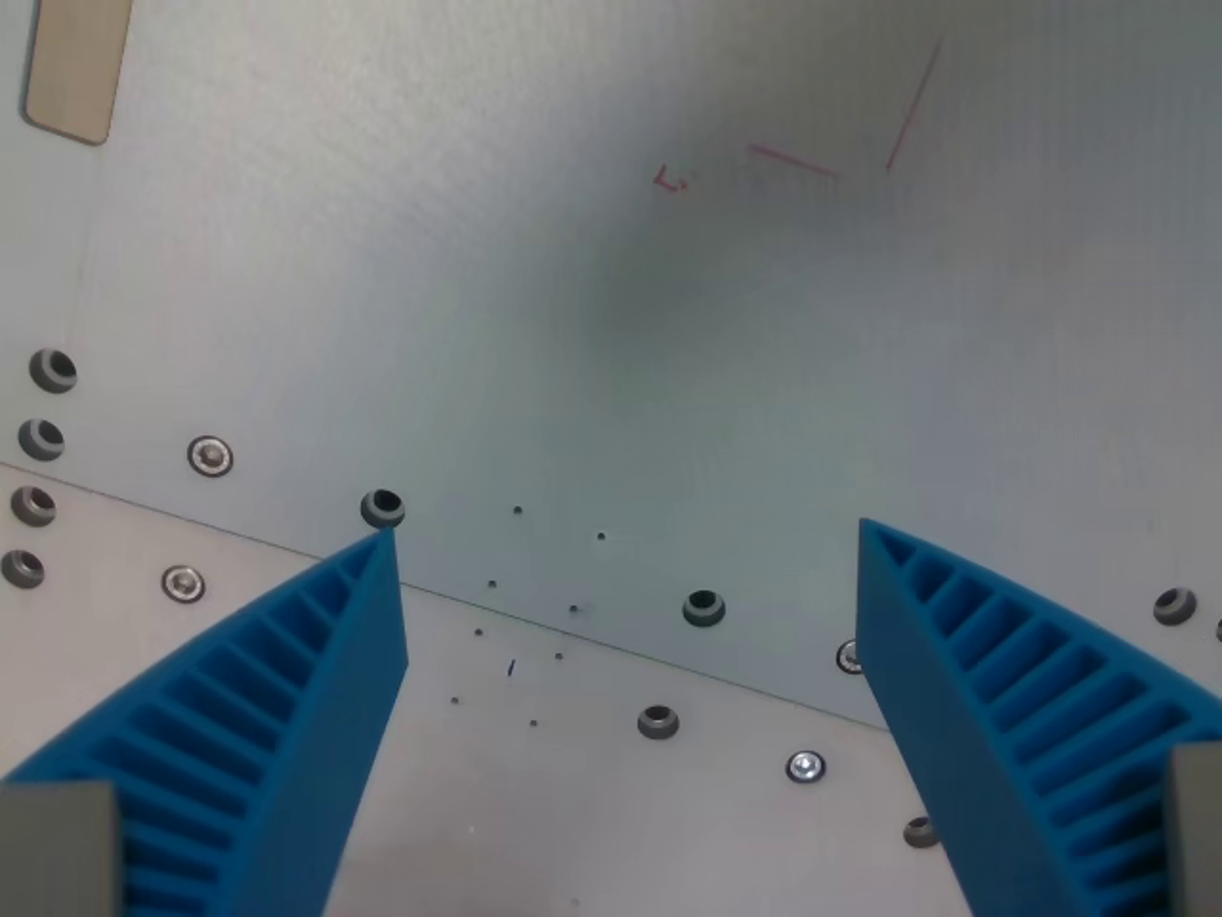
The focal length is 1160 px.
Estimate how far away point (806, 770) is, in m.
0.519
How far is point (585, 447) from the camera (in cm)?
45.8
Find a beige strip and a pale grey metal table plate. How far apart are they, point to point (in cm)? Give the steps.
Beige strip: at (77, 65), depth ≈ 40.4 cm
Pale grey metal table plate: at (573, 285), depth ≈ 43.3 cm
Offset in the image plane ≈ 18.4 cm
Depth offset = 43.3 − 40.4 = 2.9 cm
Straight-line distance = √(offset in the image plane² + depth offset²) = √(18.4² + 2.9²) = 18.6 cm
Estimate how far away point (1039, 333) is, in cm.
44.1
